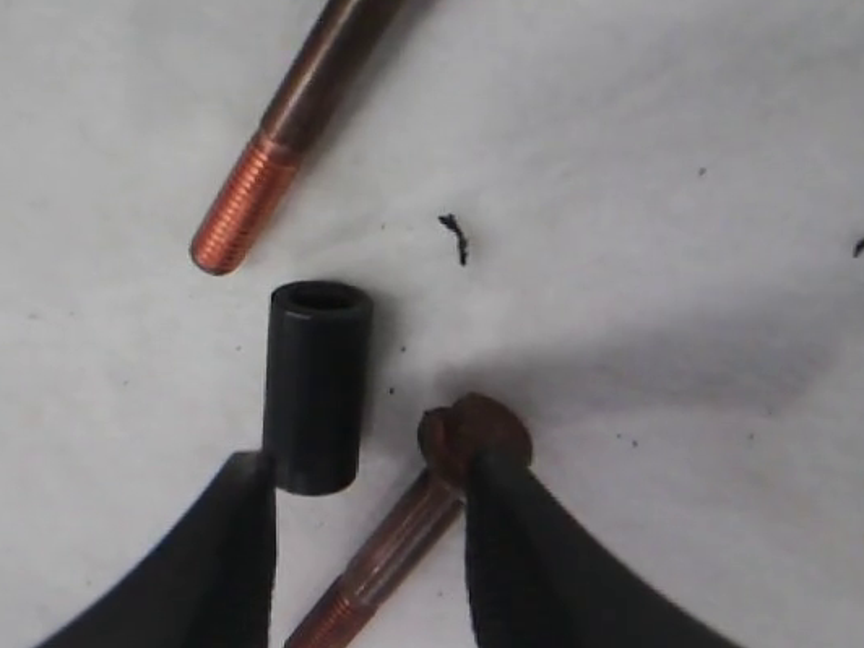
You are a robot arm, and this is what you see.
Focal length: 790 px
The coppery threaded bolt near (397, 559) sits fifteen centimetres from the camera.
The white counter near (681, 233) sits thirteen centimetres from the camera.
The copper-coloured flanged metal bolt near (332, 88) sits thirteen centimetres from the camera.
